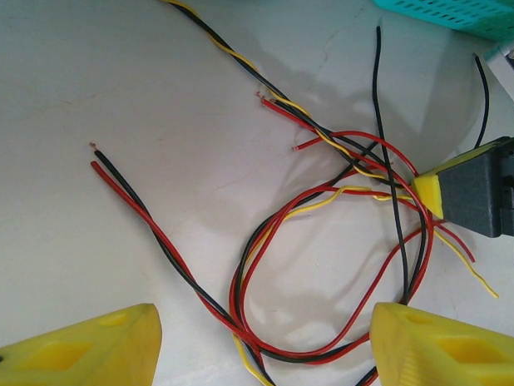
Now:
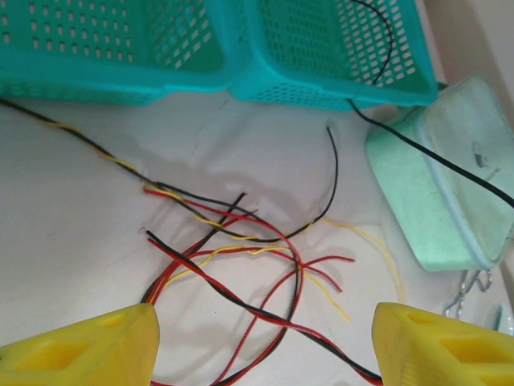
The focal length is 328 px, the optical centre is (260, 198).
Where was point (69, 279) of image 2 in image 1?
[177, 196]
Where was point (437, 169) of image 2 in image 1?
out of view
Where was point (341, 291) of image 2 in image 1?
[474, 261]
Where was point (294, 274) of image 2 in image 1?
[420, 233]
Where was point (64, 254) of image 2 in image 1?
[173, 165]
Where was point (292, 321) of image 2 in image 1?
[415, 288]
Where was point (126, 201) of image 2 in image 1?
[243, 113]
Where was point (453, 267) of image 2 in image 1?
out of view
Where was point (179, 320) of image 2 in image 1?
[293, 265]
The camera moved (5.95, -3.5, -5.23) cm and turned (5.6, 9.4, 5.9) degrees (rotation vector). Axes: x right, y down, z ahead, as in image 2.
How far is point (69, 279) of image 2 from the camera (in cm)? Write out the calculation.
In image 1: (177, 196)
Lens distortion: small
With the camera's turn undone = (177, 196) rotated by (-5.6, -9.4, -5.9) degrees = (118, 241)
Disparity in x = 118 - 69 = 49 px
Pixels from centre = 118 - 260 = -142 px
Depth = (focal length * move right - pixels from centre * move ahead) / disparity = (328 * 5.95 - (-142) * (-5.23)) / 49 = (1951.6 - 742.66) / 49 = 1208.94 / 49 = 24.7 cm
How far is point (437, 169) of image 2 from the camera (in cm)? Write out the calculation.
In image 1: out of view, so can't triangulate
Depth: about 38.4 cm
